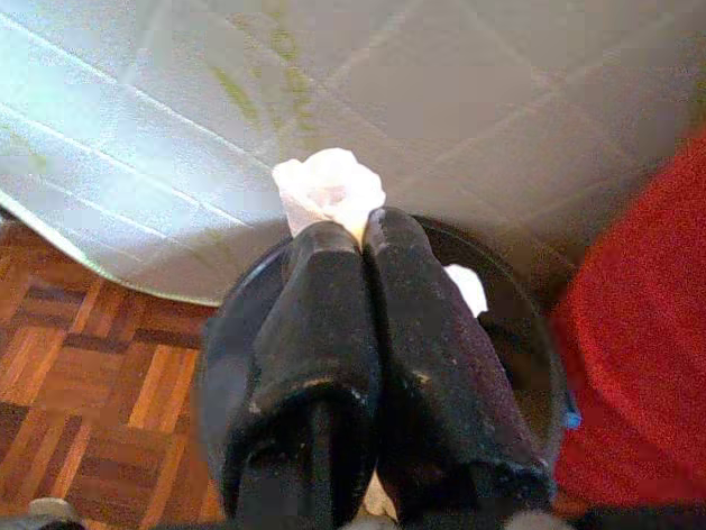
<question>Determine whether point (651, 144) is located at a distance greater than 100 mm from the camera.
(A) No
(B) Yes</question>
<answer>B</answer>
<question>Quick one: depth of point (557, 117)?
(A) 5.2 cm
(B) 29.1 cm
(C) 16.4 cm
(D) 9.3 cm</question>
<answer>B</answer>
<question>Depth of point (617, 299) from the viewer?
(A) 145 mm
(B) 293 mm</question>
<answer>B</answer>
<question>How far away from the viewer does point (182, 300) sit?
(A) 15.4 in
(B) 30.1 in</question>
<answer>B</answer>
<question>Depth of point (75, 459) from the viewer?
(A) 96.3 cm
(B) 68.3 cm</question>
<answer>B</answer>
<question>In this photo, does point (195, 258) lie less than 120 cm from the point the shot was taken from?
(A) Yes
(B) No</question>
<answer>A</answer>
